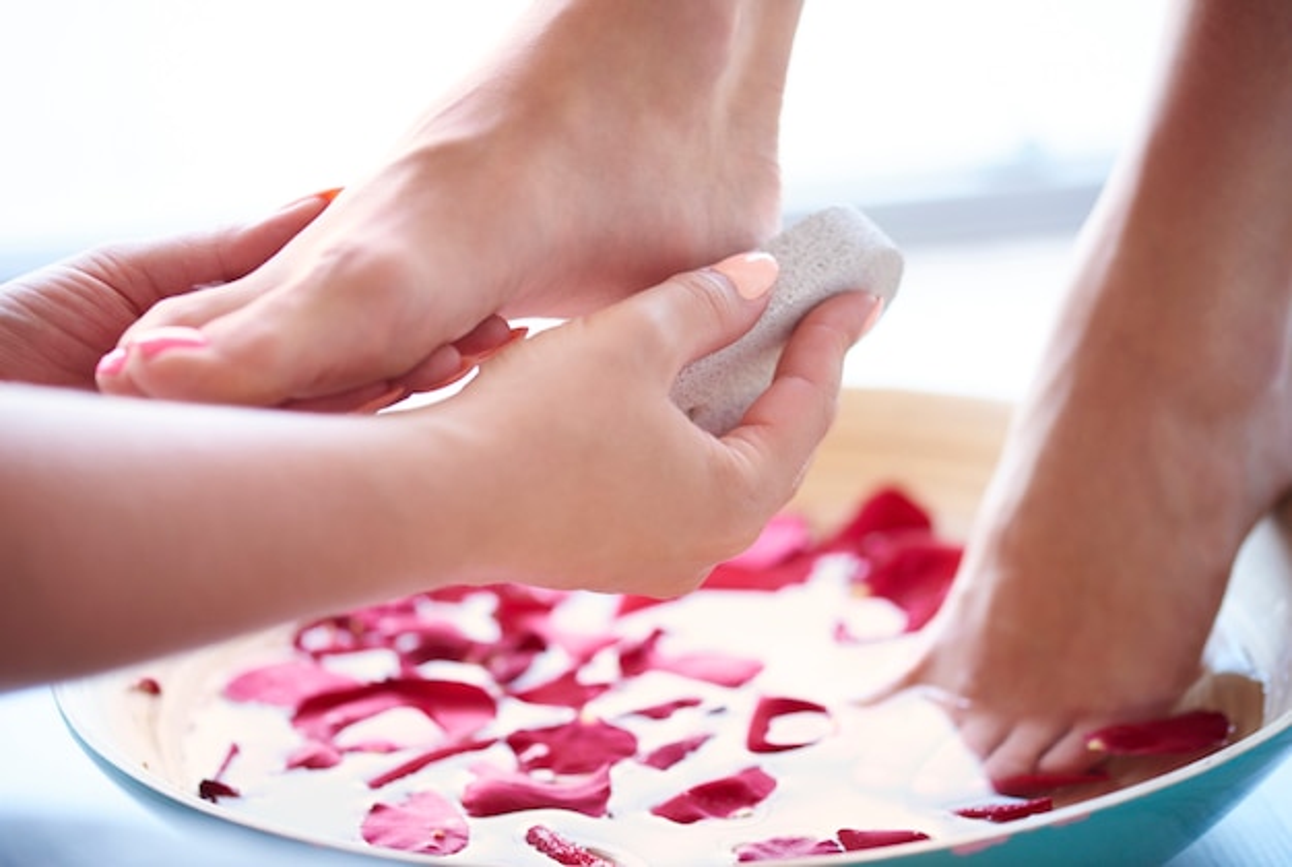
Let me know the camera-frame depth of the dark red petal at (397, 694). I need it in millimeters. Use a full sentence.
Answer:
In camera coordinates, the dark red petal at (397, 694) has a depth of 721 mm.
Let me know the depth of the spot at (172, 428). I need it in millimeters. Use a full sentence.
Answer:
In camera coordinates, the spot at (172, 428) has a depth of 518 mm.
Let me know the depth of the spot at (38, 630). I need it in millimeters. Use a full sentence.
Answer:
In camera coordinates, the spot at (38, 630) has a depth of 492 mm.
